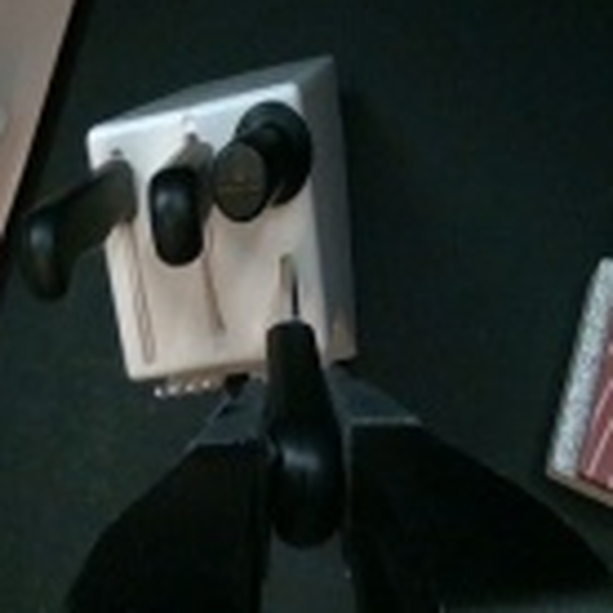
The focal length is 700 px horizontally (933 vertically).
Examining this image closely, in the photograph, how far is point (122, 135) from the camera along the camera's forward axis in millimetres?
223

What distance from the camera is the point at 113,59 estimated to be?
365 millimetres

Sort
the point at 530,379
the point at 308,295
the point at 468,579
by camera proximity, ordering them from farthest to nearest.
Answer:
the point at 530,379, the point at 308,295, the point at 468,579

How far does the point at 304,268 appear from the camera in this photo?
0.227 meters

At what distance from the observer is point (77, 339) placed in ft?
1.115

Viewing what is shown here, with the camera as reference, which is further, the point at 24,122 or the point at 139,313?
the point at 24,122

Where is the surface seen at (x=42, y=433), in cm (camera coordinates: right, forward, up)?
(-12.9, 33.3, -4.6)

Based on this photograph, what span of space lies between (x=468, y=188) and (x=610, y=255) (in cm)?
6.3

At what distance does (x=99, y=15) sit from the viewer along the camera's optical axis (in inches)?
14.69

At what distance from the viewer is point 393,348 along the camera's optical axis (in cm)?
30.9

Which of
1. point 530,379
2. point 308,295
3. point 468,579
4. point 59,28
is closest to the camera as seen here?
point 468,579

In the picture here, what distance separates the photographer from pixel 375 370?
0.309 meters

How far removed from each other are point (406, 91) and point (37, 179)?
191mm

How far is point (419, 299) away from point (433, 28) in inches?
3.94

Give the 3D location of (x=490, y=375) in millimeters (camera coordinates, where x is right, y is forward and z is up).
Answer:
(78, 300, -22)

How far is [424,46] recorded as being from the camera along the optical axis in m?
0.336

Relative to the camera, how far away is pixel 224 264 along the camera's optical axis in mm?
229

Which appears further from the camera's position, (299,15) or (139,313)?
(299,15)

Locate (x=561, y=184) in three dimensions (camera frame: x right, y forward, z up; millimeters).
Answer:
(111, 311, 40)

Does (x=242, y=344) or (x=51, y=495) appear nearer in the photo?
(x=242, y=344)

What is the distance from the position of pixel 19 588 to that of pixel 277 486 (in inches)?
10.01

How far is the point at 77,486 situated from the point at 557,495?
21.4 cm

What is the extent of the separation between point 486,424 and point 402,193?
0.086 meters
